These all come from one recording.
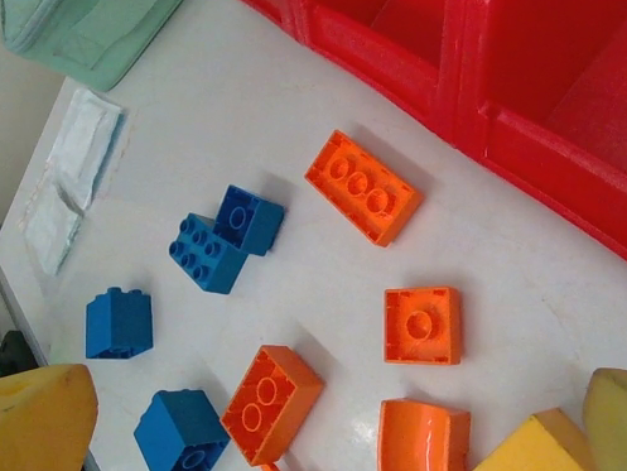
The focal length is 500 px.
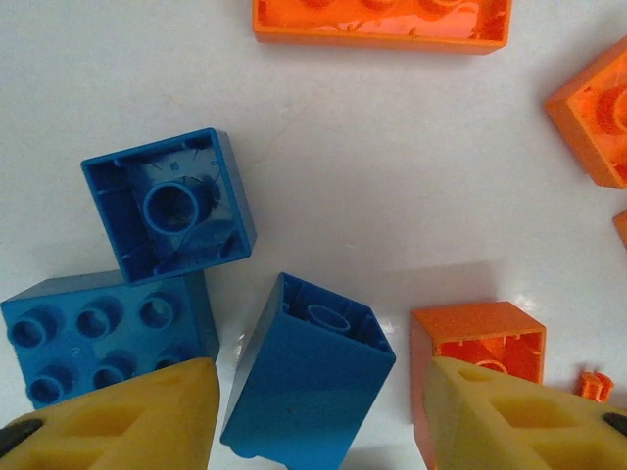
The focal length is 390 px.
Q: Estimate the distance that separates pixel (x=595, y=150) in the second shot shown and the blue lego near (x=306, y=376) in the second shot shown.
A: 9.9 cm
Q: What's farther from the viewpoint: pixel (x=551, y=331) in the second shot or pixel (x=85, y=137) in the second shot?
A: pixel (x=551, y=331) in the second shot
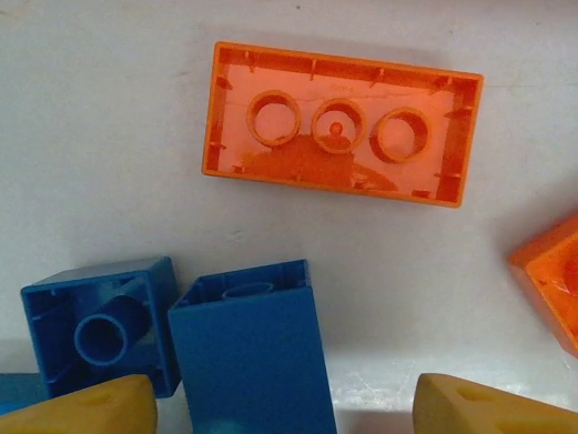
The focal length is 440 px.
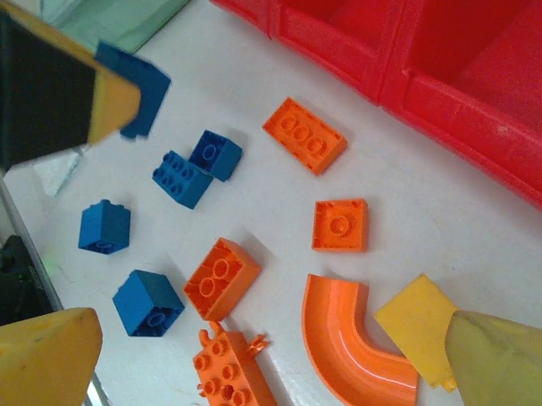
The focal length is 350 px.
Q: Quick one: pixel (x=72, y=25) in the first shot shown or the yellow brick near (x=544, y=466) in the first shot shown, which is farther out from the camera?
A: pixel (x=72, y=25) in the first shot shown
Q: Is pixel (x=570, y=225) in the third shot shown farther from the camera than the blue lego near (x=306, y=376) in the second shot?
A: yes
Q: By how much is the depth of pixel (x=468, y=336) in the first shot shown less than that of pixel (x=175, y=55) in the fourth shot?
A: 18.9 cm
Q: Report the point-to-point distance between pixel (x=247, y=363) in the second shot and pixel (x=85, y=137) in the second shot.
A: 7.8 cm
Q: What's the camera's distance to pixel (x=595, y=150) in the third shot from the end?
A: 10.5 cm
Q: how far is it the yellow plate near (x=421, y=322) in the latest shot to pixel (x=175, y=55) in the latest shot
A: 37.2 cm
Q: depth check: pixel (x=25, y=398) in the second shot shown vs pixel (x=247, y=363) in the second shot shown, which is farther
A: pixel (x=25, y=398) in the second shot shown
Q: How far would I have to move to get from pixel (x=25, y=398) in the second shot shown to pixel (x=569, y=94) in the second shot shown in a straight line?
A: 18.7 cm
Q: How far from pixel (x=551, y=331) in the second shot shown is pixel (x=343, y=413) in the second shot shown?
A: 8.2 cm
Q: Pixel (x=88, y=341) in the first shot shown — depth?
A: 34.7 cm
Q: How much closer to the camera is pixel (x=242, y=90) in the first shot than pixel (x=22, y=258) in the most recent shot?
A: 6.8 cm
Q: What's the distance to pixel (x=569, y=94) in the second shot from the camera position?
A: 10.3 cm
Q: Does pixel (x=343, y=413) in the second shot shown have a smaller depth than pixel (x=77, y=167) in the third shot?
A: yes
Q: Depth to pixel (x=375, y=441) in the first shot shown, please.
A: 22.8 cm
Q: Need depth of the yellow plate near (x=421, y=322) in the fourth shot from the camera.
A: 15.8 cm
